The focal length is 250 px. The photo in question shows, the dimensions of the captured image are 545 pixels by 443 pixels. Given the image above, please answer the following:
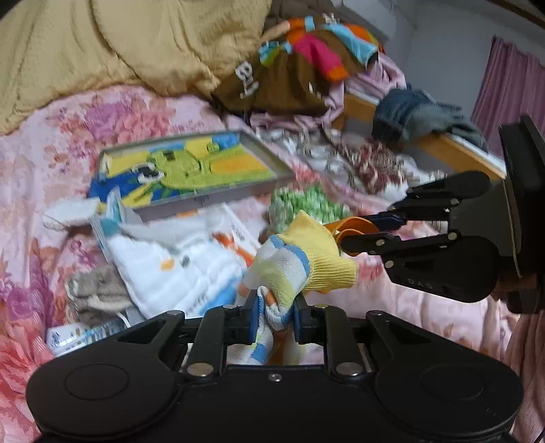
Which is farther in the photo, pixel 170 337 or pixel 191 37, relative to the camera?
pixel 191 37

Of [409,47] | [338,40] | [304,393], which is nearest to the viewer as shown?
[304,393]

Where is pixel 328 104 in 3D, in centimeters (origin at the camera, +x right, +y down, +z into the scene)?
(14.3, -35.5, 61.6)

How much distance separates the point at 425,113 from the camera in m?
0.461

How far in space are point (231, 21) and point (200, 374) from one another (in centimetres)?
91.2

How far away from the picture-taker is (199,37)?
0.666 m

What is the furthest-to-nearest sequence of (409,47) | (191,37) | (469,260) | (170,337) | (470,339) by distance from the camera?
(409,47)
(191,37)
(470,339)
(469,260)
(170,337)

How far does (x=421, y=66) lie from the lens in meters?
2.016

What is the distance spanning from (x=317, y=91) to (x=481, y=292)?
0.641 meters

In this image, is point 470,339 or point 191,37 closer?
point 470,339

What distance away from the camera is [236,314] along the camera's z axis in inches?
4.01

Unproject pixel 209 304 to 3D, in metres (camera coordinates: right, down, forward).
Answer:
(-0.057, 0.059, 0.209)

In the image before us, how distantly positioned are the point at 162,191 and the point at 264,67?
51.5cm

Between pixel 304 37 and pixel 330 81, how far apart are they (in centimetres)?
16.8

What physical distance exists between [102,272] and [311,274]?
0.169 m

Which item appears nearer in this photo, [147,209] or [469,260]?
[469,260]

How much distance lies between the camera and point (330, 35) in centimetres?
55.6

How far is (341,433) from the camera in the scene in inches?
1.51

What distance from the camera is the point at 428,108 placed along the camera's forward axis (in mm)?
469

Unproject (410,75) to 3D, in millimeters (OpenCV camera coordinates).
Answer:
(1520, -1795, 2153)

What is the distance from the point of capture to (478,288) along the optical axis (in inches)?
4.74

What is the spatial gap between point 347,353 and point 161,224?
0.258 m

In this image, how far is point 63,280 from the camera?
225 millimetres
